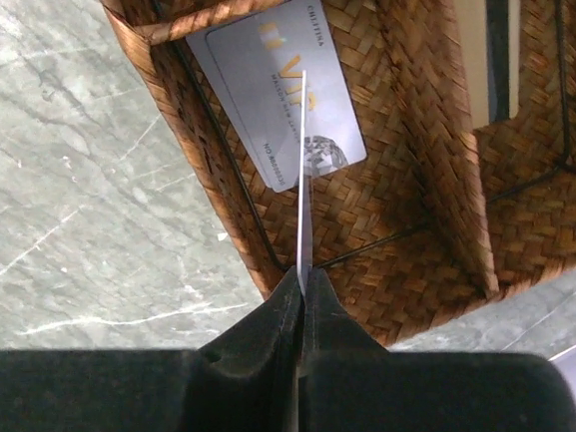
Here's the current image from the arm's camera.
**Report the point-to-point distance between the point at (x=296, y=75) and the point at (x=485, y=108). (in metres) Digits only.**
0.106

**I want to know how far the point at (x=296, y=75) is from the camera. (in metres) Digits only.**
0.208

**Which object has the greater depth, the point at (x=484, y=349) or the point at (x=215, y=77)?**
point at (x=484, y=349)

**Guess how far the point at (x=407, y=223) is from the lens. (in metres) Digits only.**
0.258

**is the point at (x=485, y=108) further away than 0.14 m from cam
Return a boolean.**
true

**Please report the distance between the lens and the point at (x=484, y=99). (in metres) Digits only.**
0.227

